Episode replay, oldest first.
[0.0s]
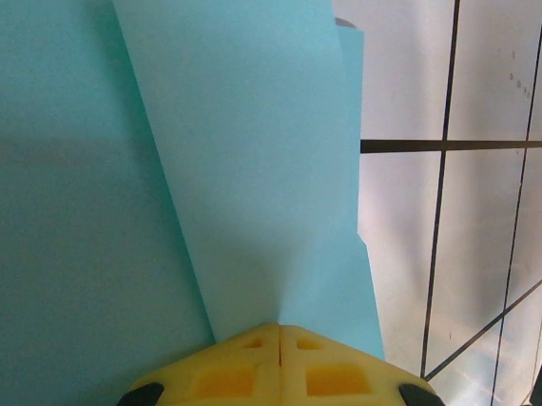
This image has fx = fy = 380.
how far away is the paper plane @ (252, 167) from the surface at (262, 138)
Looks like 0.007 meters.
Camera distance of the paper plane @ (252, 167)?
Approximately 0.079 meters.
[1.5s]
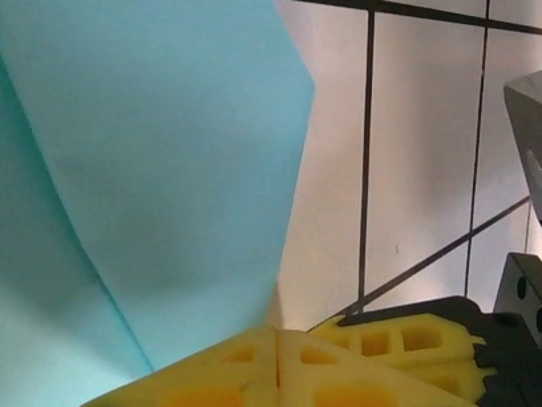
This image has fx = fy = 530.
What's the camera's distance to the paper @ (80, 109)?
Estimated at 0.095 meters.
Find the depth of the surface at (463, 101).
The depth is 0.227 meters.
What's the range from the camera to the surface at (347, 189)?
Looks like 0.168 meters.
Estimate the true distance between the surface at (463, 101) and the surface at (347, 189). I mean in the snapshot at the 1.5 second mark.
My estimate is 0.093 meters.
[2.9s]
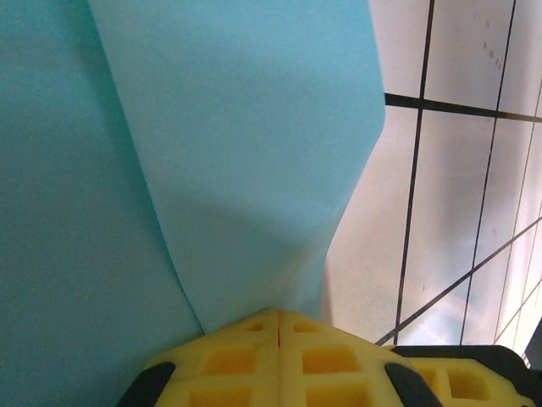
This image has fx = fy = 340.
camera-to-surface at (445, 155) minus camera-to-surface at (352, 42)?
0.061 meters behind.
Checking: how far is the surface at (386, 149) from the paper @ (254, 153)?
Somewhere around 0.061 meters.
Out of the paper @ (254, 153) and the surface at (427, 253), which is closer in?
The paper @ (254, 153).
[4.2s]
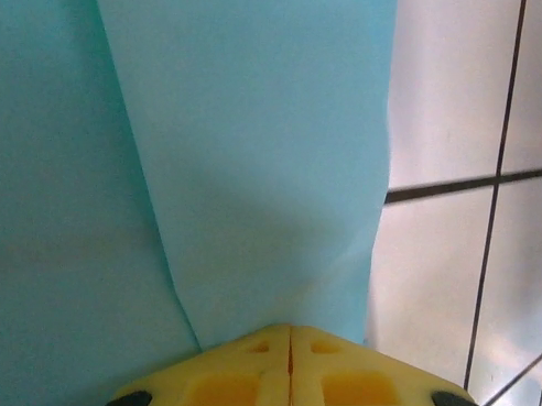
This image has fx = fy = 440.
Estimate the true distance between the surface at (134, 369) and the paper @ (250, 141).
Looks like 0.044 meters.
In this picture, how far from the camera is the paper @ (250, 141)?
0.080 meters or so.
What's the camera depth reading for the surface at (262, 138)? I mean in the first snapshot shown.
0.080 meters, roughly.
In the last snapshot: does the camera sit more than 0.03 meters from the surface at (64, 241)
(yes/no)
Yes.
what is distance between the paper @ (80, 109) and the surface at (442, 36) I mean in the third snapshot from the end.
I get 0.154 meters.
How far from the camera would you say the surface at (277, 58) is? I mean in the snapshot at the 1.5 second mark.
Around 0.132 meters.
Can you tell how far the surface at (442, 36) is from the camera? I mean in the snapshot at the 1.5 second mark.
I'd estimate 0.201 meters.
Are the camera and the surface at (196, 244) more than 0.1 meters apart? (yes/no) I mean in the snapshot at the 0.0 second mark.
No.
